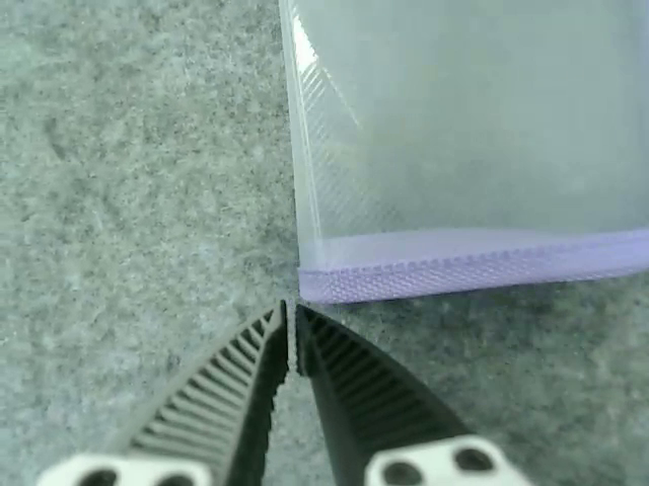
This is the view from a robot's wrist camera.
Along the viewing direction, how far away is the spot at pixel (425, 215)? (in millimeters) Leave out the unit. 155
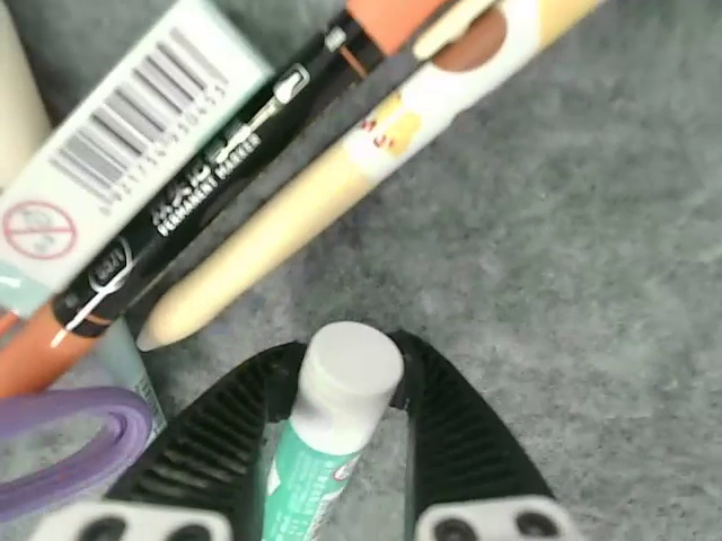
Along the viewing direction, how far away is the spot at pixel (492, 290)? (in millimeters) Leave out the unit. 118
